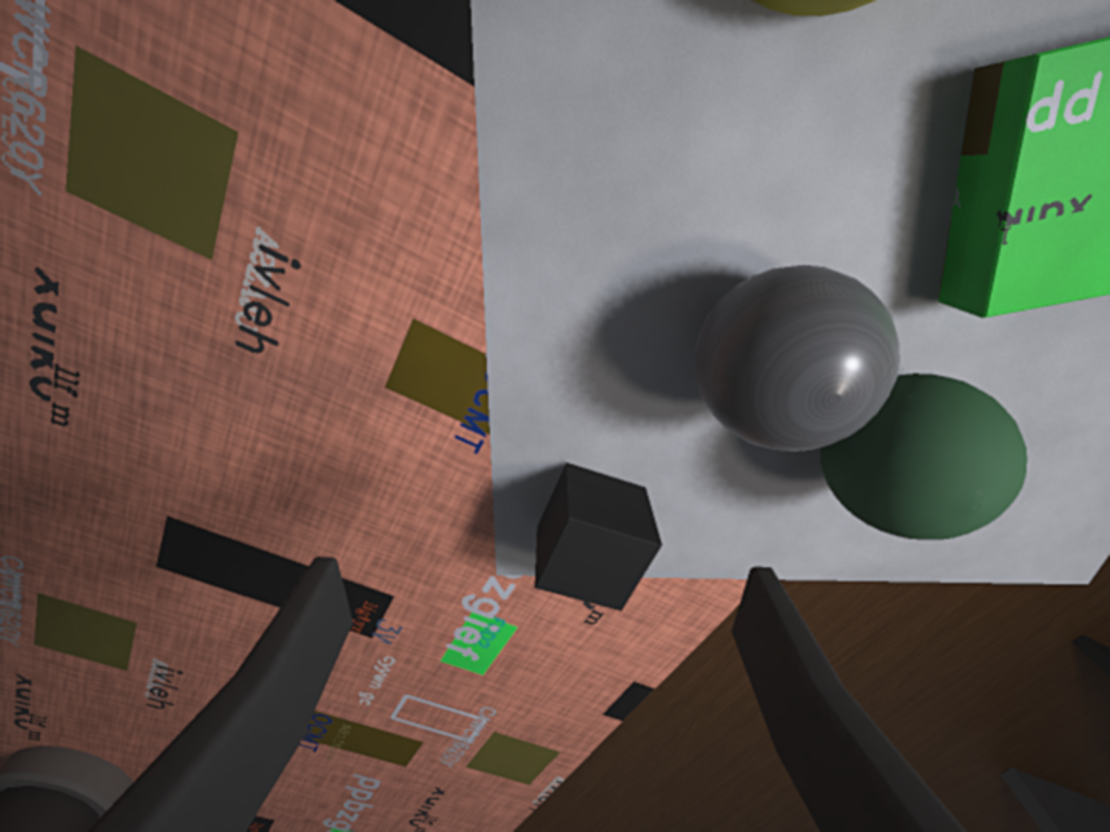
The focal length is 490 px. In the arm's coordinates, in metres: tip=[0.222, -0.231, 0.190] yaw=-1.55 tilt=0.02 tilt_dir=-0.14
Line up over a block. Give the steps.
Block: pixel (595, 538)
Spot straight below the gripper: (548, 384)
Offset right in the image ~ 0.021 m
Offset up in the image ~ -0.051 m
Image right, in the arm's axes = (cos(yaw), sin(yaw)) = (cos(-1.55), sin(-1.55)) = (0.021, -1.000)
Image up, in the arm's axes = (-sin(yaw), cos(yaw)) = (1.000, 0.021)
Move = offset right * image right + offset up * image up = 0.021 * (0.021, -1.000) + (-0.051) * (1.000, 0.021) = (-0.051, -0.022) m
New position = tip + move = (0.222, -0.231) + (-0.051, -0.022) = (0.171, -0.253) m
Distance to move = sqrt((-0.051)**2 + (-0.022)**2) = 0.056 m
Lined up to begin with (within 0.02 m)? 0.056 >= 0.02, so no
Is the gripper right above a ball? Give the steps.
Ball: pixel (797, 358)
Spot straight below the gripper: (548, 384)
Offset right in the image ~ 0.075 m
Offset up in the image ~ 0.038 m
Image right, in the arm's axes = (cos(yaw), sin(yaw)) = (cos(-1.55), sin(-1.55)) = (0.021, -1.000)
Image up, in the arm's axes = (-sin(yaw), cos(yaw)) = (1.000, 0.021)
Move = offset right * image right + offset up * image up = 0.075 * (0.021, -1.000) + 0.038 * (1.000, 0.021) = (0.040, -0.074) m
New position = tip + move = (0.222, -0.231) + (0.040, -0.074) = (0.262, -0.305) m
Distance to move = sqrt(0.040**2 + (-0.074)**2) = 0.084 m
Lined up (within 0.02 m)? 0.084 >= 0.02, so no
